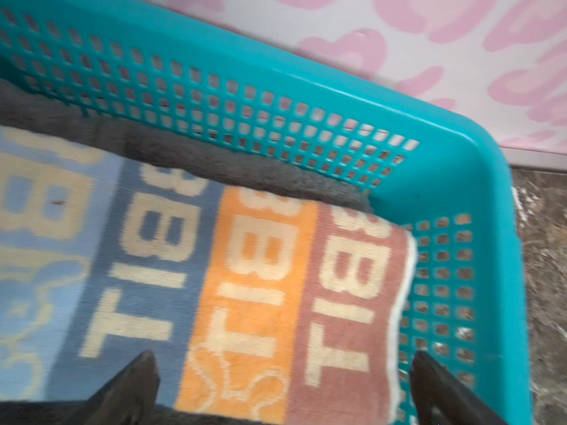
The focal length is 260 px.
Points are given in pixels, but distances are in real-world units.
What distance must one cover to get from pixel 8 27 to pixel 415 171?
0.245 meters

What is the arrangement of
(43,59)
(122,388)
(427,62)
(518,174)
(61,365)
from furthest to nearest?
(518,174) → (427,62) → (43,59) → (61,365) → (122,388)

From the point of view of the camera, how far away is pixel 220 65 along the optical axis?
5.46 inches

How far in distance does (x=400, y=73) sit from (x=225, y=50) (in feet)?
0.517

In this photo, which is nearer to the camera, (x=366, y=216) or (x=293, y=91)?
(x=293, y=91)

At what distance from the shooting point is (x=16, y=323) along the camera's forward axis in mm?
120

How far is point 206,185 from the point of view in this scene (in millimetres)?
157

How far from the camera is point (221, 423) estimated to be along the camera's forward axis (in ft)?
0.498

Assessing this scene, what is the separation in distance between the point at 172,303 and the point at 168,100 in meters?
0.116

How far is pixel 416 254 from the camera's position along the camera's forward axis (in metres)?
0.167

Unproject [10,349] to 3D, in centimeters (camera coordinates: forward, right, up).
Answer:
(12.0, -12.7, -6.0)

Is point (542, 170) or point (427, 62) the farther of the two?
point (542, 170)

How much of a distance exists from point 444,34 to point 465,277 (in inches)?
6.22

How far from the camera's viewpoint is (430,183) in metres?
0.176

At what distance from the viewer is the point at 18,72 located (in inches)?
6.34

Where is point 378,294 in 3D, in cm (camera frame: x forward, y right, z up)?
(16.3, 5.9, -4.8)

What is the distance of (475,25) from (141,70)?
22.0 centimetres

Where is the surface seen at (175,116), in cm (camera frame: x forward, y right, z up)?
(17.9, -7.4, 6.1)

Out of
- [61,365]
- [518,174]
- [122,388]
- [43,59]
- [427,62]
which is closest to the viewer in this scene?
[122,388]

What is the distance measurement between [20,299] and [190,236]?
8.0 centimetres

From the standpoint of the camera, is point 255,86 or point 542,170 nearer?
point 255,86

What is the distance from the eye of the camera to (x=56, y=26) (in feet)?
0.438

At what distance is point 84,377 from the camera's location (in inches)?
5.14
